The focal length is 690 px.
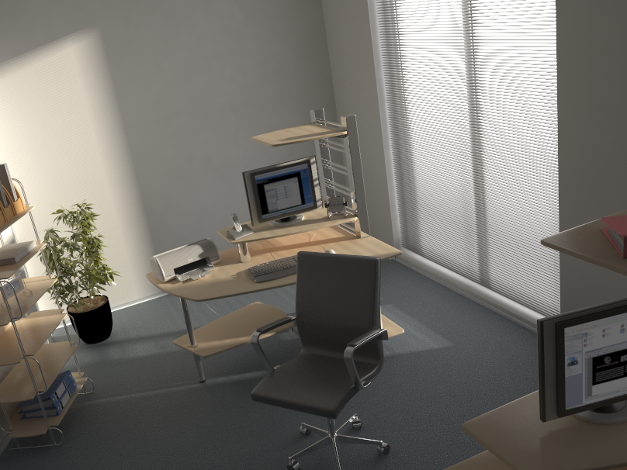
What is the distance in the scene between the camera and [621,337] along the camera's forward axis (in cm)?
222

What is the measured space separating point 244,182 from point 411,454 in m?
2.02

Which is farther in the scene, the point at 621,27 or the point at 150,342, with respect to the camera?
the point at 150,342

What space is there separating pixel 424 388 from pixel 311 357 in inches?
33.9

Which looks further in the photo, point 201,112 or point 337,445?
point 201,112

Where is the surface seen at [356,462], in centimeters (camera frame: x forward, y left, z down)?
(363, -23, 121)

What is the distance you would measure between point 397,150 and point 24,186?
3053 mm

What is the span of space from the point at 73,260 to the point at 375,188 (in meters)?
2.69

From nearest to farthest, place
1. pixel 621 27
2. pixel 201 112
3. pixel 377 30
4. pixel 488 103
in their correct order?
pixel 621 27, pixel 488 103, pixel 377 30, pixel 201 112

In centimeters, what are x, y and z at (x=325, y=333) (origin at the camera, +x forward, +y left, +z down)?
(369, -6, 53)

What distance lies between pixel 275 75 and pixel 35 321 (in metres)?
3.00

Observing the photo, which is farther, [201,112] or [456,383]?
[201,112]

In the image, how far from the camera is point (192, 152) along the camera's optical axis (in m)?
5.98

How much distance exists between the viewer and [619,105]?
3556mm

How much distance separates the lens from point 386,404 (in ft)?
13.4

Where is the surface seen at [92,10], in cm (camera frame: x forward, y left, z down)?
(536, 172, -174)

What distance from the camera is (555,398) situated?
7.38 ft

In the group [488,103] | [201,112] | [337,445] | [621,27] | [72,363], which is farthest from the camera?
[201,112]

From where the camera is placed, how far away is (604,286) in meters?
3.98

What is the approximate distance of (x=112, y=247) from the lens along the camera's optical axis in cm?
587

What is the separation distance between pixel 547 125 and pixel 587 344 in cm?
226

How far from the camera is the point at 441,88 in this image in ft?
16.4

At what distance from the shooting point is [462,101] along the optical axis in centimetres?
484
